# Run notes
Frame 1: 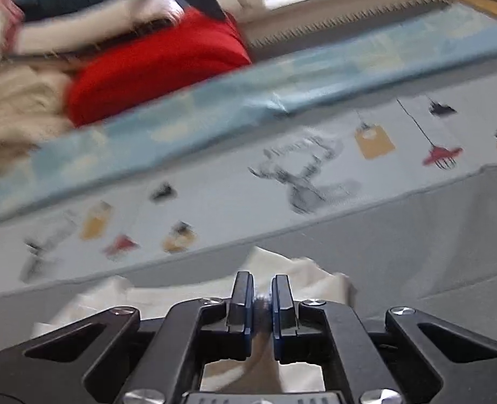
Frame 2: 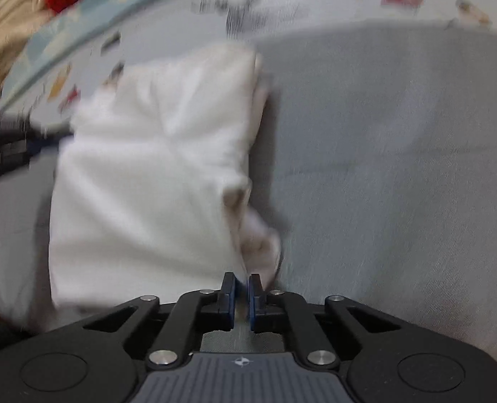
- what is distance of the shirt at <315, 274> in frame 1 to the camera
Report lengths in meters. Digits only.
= 0.504
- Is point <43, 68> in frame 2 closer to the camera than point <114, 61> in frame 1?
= yep
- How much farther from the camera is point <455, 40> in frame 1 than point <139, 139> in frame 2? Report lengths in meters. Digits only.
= 0.739
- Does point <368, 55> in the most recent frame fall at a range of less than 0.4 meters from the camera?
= yep
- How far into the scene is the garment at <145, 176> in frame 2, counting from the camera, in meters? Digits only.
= 0.162
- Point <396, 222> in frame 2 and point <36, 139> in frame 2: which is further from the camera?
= point <36, 139> in frame 2
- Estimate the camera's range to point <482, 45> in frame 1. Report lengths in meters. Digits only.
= 0.849
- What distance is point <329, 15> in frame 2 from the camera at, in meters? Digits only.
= 0.284
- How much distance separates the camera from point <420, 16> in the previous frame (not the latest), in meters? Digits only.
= 1.229
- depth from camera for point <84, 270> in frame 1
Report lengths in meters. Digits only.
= 0.724
